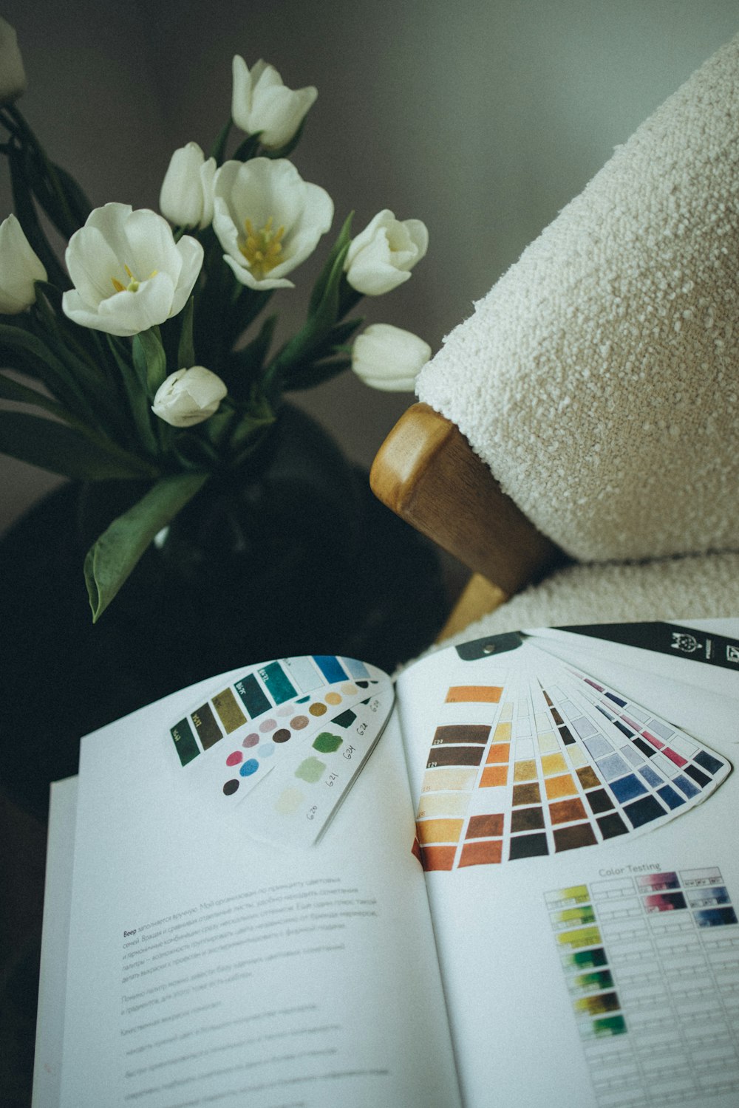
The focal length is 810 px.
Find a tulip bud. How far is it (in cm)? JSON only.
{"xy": [267, 103], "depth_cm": 47.9}
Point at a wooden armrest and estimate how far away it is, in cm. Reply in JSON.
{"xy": [457, 501], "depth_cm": 51.7}
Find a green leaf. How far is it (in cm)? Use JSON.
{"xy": [134, 536], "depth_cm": 48.3}
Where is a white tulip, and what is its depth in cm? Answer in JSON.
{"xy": [128, 270], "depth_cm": 44.3}
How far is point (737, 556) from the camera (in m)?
0.625
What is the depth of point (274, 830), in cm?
45.2
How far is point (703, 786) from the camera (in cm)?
46.2
